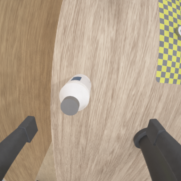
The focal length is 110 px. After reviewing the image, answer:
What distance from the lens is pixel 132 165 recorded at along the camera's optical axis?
0.415m

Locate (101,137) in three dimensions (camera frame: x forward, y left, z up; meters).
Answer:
(0.360, -0.036, -0.158)

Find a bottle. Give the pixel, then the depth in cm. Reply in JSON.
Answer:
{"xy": [75, 94], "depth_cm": 19.1}

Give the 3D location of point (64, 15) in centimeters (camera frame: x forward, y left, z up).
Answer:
(24.6, 7.0, 19.6)

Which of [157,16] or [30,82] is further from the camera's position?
[30,82]

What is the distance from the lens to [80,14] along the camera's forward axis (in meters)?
0.244

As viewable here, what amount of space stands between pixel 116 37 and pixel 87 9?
107 mm

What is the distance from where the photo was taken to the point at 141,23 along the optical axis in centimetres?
24.2

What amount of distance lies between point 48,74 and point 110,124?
1.699ft

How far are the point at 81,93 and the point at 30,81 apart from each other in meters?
0.370

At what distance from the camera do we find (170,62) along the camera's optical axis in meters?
0.269

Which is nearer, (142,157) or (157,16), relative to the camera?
(157,16)

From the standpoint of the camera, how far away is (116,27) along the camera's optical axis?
252 millimetres

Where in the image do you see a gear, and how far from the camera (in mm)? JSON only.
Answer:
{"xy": [180, 31], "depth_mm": 222}

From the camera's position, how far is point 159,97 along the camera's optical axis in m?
0.306

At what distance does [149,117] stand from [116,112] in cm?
11.7

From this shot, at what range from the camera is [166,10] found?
21.9cm

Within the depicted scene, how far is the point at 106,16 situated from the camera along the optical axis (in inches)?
9.61
